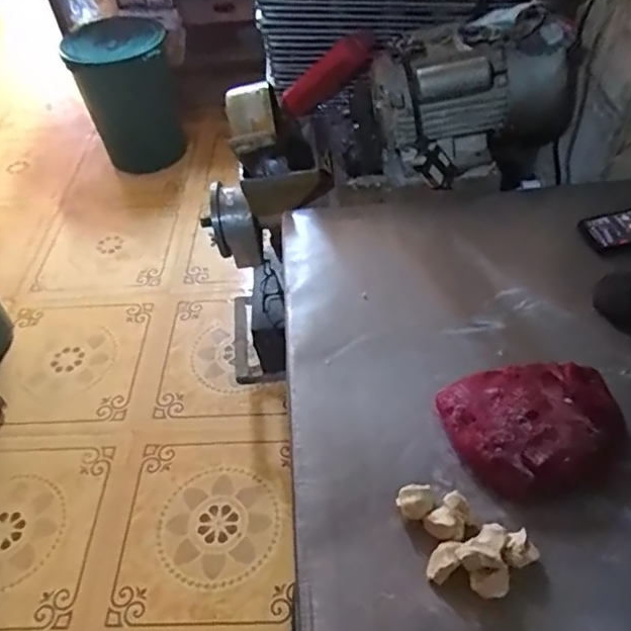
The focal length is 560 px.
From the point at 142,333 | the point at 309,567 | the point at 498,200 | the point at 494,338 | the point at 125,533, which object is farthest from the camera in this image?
the point at 142,333

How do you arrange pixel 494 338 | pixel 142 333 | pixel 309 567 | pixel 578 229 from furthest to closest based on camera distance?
1. pixel 142 333
2. pixel 578 229
3. pixel 494 338
4. pixel 309 567

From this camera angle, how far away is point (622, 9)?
3.460ft

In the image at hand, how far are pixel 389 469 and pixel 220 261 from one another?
1533mm

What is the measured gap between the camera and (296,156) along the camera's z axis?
51.58 inches

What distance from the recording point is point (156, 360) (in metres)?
1.880

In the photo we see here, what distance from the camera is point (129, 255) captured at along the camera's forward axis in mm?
2215

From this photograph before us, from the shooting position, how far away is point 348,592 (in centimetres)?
62.5

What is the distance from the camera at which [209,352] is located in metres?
1.875

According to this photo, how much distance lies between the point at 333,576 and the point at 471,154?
0.865 m

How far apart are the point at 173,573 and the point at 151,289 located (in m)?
1.042

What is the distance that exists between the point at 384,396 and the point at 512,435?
0.595 ft

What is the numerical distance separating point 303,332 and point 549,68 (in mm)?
661

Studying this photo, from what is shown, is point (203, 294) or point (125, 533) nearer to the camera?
point (125, 533)

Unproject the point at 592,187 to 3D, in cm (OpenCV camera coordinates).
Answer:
(53.5, -24.7, 108.0)

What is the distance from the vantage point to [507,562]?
62.1 centimetres

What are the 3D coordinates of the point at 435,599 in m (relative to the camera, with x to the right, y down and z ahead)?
(0.133, 0.314, 0.608)

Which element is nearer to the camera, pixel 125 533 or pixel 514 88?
pixel 514 88

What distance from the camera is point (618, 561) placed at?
0.622m

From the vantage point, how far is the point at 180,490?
1576 mm

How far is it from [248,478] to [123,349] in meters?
0.663

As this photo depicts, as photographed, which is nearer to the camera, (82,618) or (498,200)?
(498,200)

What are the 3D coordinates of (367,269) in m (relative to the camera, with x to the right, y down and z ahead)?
(0.091, -0.080, 0.979)
